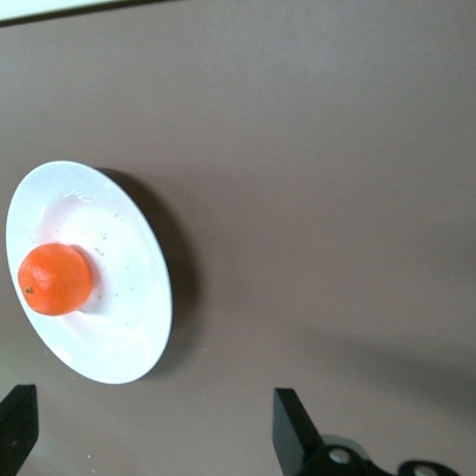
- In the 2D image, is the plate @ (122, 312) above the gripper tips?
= yes
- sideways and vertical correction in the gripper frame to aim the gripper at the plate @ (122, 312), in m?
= 0.050 to the left / 0.032 down
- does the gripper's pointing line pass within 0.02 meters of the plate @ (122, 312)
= no
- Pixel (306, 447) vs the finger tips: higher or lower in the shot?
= lower
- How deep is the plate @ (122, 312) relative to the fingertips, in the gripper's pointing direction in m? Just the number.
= 0.244
